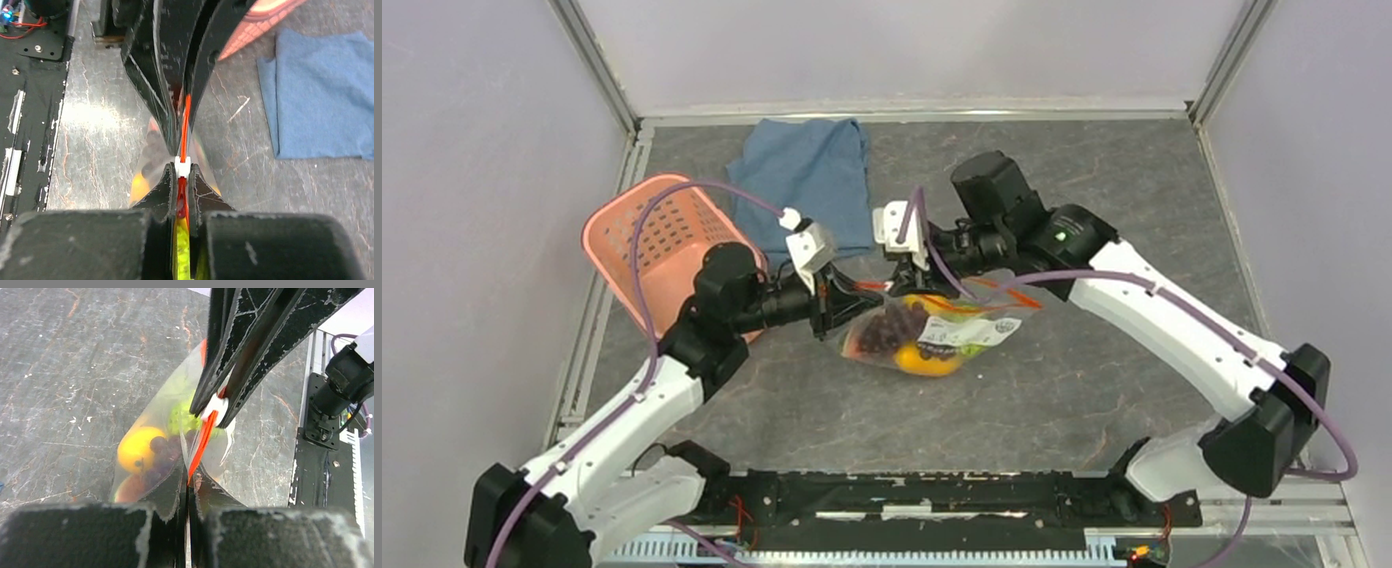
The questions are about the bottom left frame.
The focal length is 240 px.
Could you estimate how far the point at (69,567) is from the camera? About 30 mm.
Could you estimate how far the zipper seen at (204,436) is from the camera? About 120 mm.
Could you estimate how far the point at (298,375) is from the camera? About 559 mm.
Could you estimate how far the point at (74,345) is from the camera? About 485 mm.
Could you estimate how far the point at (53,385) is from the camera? About 425 mm.
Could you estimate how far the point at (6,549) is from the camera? About 31 mm.
